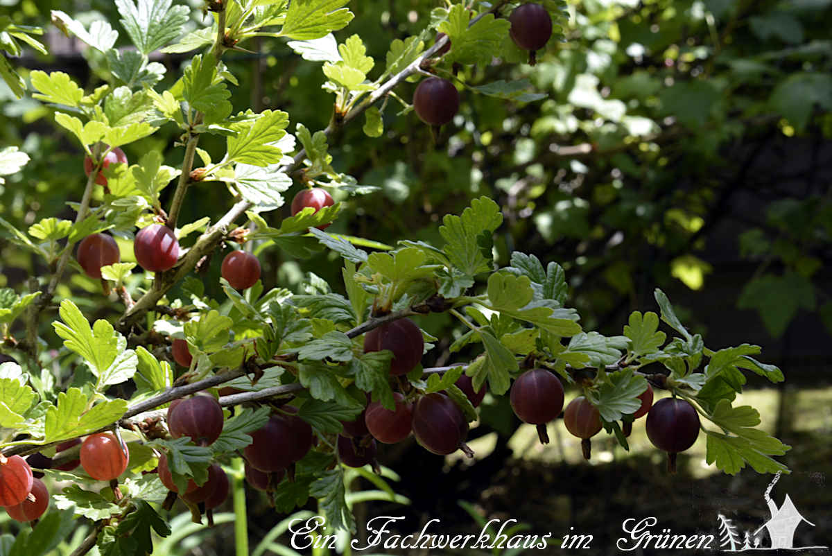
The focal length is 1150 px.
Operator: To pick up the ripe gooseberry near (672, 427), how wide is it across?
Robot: around 0.020 m
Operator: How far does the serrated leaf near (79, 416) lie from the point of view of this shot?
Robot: around 0.404 m
